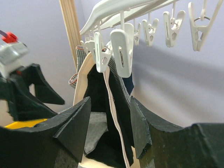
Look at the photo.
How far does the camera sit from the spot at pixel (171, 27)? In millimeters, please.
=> 210 millimeters
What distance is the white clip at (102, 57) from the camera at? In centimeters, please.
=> 19.5 centimeters
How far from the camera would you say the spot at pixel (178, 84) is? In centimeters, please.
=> 38.8 centimeters
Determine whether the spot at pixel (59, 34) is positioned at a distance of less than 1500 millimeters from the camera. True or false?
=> true
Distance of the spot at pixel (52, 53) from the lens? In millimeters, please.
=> 687 millimeters
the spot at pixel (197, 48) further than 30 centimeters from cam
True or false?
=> false
